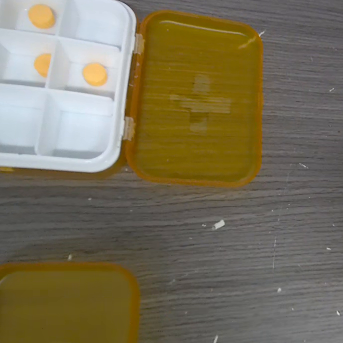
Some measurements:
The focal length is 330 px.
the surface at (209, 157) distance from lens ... 193mm
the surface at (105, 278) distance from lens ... 155mm
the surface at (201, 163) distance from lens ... 192mm
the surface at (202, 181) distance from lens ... 183mm
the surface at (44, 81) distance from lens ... 202mm
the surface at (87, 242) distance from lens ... 183mm
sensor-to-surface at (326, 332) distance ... 162mm
